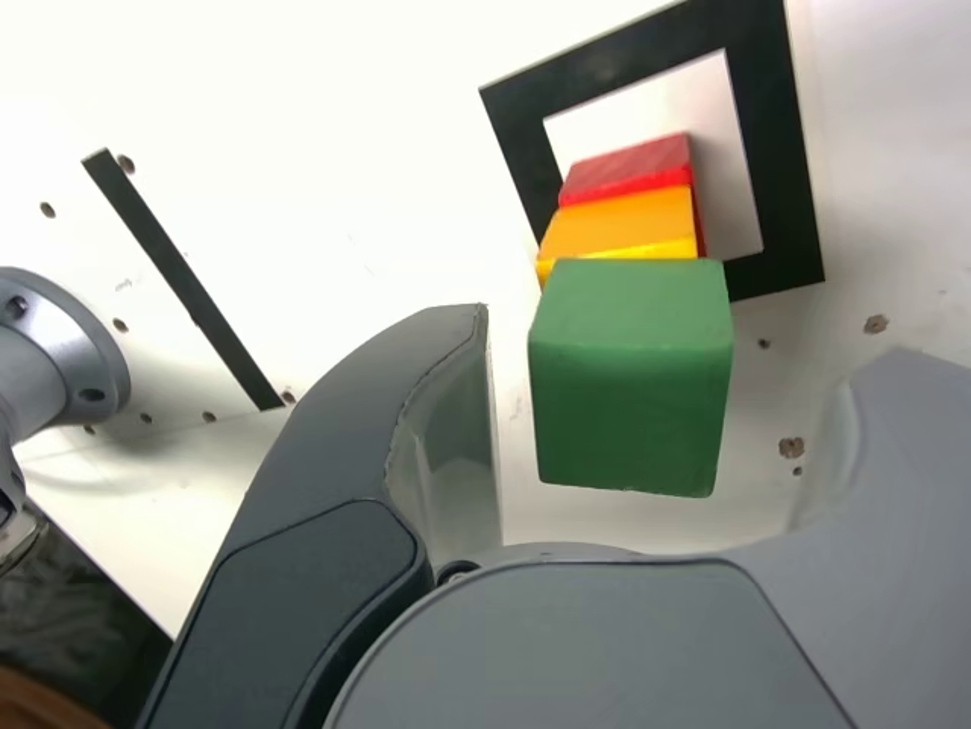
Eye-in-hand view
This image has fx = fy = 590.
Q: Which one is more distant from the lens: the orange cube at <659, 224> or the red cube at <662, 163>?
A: The red cube
